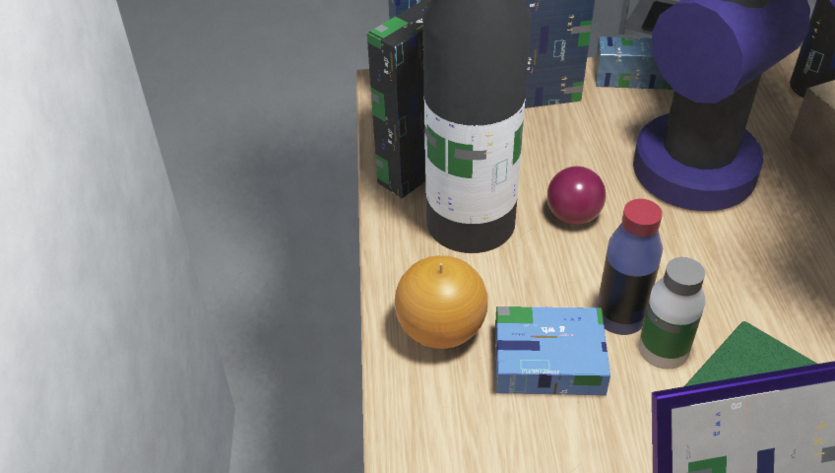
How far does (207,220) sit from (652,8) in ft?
4.332

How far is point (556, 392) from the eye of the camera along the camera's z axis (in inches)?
29.48

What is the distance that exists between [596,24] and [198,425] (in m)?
1.610

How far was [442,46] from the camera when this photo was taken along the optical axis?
71.3cm

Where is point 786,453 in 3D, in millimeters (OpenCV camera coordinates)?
(224, 132, 549)

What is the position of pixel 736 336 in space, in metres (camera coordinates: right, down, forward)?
(0.267, 0.084, 0.758)

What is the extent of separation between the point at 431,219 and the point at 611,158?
22.4 centimetres

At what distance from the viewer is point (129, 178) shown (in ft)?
3.358

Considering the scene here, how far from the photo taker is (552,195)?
86.5 centimetres

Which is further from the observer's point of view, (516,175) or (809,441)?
(516,175)

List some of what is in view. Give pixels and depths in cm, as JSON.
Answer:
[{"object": "ball", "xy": [576, 195], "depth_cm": 85.1}]

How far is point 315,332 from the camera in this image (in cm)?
170.4

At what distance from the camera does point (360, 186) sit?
93.7cm

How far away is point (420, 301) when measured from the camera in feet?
2.433

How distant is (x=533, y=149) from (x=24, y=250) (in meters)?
0.516

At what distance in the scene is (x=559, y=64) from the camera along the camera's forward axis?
3.238ft
